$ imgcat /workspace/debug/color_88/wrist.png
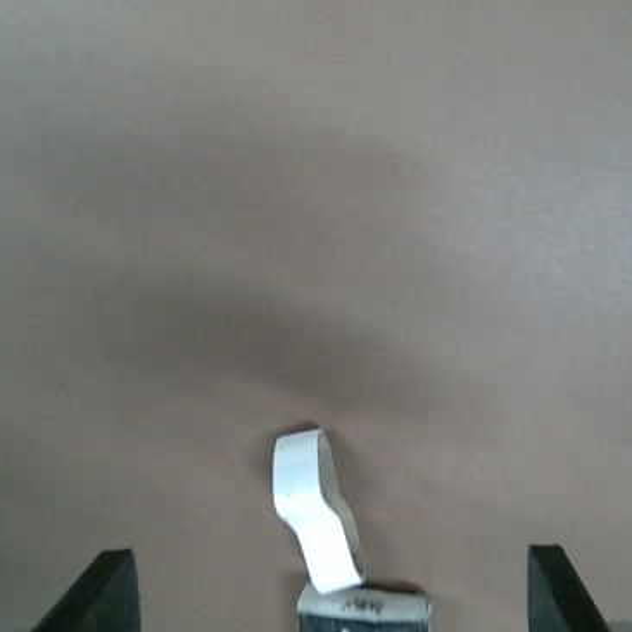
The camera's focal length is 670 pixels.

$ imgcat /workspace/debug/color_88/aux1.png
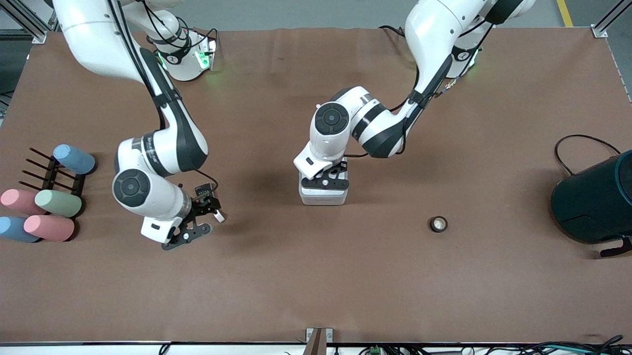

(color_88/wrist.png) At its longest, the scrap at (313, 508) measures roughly 6.5 cm.
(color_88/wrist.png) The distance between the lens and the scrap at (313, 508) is 25.1 cm.
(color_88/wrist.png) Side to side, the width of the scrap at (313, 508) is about 2.5 cm.
